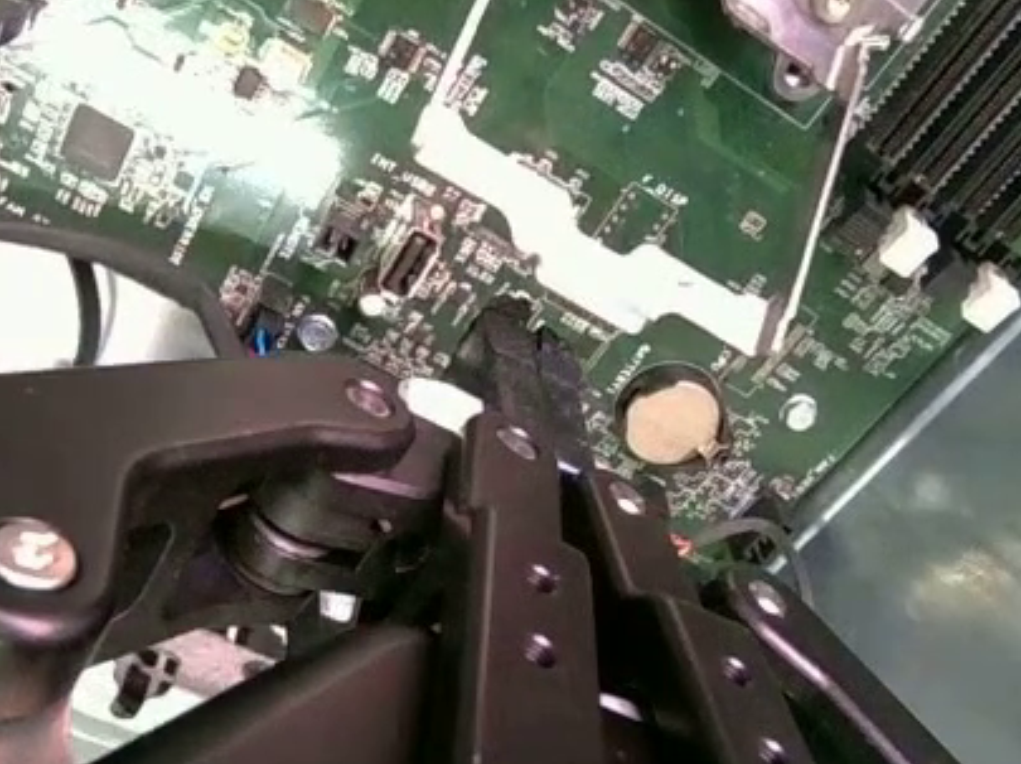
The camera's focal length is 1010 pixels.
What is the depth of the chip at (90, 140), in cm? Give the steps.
Actual size ≈ 1.1 cm
Endpoints: (66, 128), (124, 158)
Size in the image = √((124 - 66)² + (158 - 128)²) = 65 px
Depth = focal length × actual size / size in the image = 1010 × 1.1 / 65 = 17.1 cm
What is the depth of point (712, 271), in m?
0.192
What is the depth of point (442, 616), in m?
0.093
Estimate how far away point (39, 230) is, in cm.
18.0
